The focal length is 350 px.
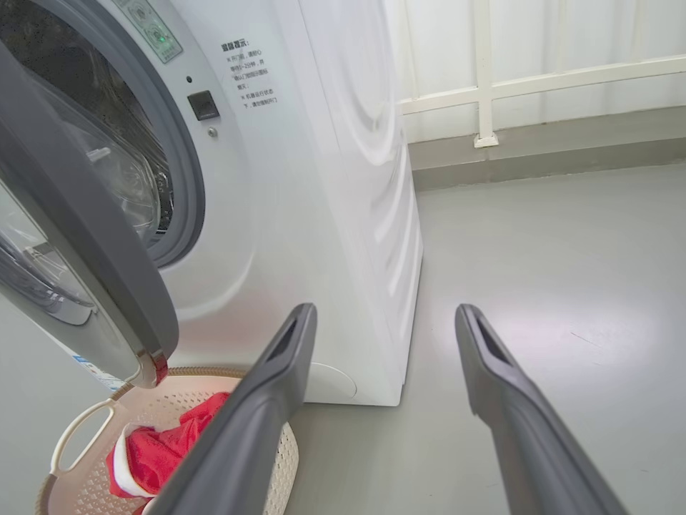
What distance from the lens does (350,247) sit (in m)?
0.369

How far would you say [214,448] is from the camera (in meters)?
0.060

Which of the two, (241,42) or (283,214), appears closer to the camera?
(241,42)

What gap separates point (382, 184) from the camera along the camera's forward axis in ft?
1.667

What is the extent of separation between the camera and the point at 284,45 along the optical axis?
271 millimetres

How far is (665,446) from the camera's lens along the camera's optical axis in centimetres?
39.4

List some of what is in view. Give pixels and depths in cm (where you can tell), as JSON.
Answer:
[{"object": "washing machine", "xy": [316, 214], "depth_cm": 34.6}, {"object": "grey gasket", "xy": [192, 178], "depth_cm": 38.0}, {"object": "door", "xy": [61, 214]}, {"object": "white railing", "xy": [481, 72], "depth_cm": 107.3}, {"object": "clothes", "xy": [160, 451], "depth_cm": 43.3}, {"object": "basket", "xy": [81, 430]}]

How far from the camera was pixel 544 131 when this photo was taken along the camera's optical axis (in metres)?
1.151

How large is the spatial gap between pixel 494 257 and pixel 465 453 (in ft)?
1.560

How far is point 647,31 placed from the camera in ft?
3.103

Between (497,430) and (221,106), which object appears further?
(221,106)

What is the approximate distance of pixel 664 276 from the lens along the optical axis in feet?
2.034

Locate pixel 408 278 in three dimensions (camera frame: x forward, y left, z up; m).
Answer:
(0.650, -0.120, -0.040)

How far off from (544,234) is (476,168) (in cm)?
35.6

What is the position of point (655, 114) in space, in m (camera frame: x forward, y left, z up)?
(1.051, -0.990, 0.458)

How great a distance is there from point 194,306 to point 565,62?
1244mm

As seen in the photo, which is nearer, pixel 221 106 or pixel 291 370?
pixel 291 370

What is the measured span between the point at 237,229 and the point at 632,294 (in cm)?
69.3
